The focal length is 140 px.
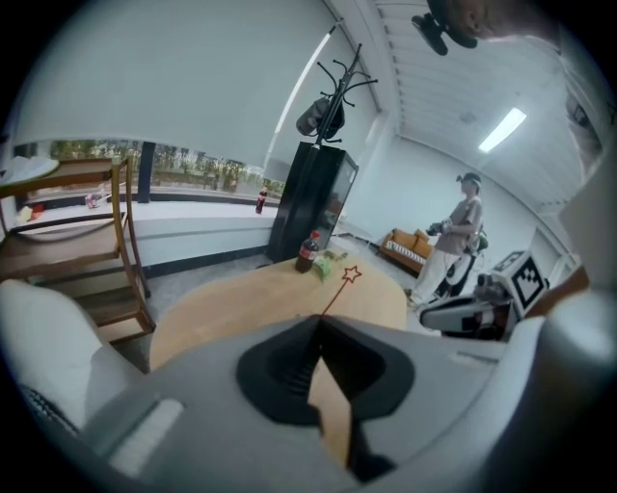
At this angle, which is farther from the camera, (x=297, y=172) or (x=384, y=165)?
(x=384, y=165)

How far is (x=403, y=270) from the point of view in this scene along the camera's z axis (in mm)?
2530

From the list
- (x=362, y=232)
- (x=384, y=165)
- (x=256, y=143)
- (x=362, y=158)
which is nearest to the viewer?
(x=256, y=143)

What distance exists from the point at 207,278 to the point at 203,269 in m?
0.103

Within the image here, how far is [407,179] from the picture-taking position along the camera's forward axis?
2708 millimetres

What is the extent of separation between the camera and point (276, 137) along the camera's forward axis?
1.011 meters

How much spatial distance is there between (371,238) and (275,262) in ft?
4.056

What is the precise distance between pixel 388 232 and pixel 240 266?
304.2 centimetres

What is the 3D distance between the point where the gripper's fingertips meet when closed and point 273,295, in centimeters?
29.7

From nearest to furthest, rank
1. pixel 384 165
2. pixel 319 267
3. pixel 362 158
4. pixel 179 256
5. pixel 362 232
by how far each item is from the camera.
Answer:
1. pixel 319 267
2. pixel 179 256
3. pixel 362 232
4. pixel 362 158
5. pixel 384 165

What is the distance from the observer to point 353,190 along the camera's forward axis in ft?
8.046

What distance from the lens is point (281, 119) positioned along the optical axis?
3.123 feet

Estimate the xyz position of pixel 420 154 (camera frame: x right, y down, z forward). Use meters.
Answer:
(2.315, -1.909, 2.464)

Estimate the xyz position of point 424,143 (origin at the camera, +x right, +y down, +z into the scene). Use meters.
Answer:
(2.358, -2.103, 2.308)

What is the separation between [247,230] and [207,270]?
1.318 feet

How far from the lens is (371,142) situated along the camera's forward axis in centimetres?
215.3

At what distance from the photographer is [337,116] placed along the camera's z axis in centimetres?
72.2

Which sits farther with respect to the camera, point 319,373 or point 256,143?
point 256,143

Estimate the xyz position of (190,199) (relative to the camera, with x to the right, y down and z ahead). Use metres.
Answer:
(-0.868, -0.296, 0.816)

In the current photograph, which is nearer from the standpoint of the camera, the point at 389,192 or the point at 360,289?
the point at 360,289

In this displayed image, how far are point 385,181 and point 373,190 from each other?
0.326 metres

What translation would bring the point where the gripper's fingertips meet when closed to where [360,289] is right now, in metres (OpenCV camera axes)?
(0.179, 0.142, 0.456)

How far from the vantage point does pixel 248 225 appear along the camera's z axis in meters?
1.023

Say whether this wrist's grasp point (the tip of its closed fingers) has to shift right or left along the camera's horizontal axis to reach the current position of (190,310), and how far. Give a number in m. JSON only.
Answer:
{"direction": "left", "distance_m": 0.258}

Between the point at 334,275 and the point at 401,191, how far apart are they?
3.132 meters

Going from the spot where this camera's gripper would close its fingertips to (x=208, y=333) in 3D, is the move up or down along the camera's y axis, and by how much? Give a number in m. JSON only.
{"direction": "down", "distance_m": 0.117}

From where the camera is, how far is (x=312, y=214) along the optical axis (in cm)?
103.8
